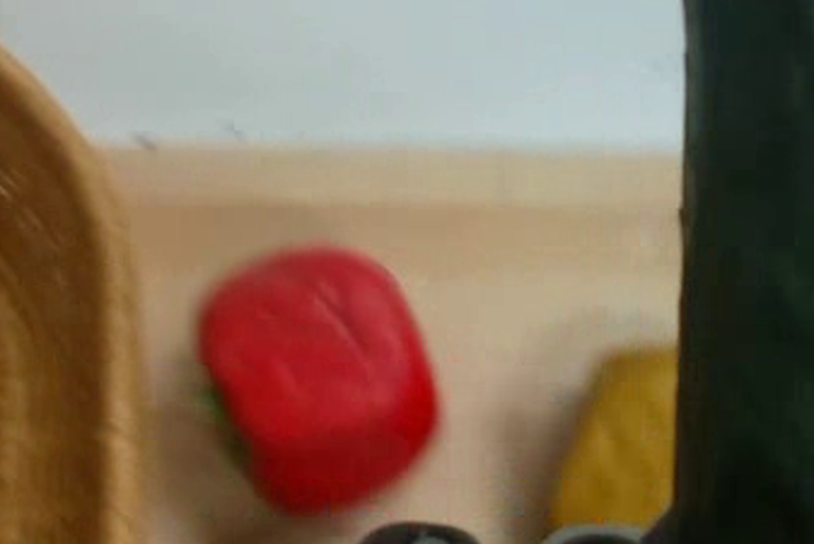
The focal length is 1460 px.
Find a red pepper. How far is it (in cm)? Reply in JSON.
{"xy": [312, 342], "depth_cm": 41.3}
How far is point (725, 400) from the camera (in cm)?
11.7
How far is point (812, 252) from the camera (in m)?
0.109
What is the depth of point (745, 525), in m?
0.118
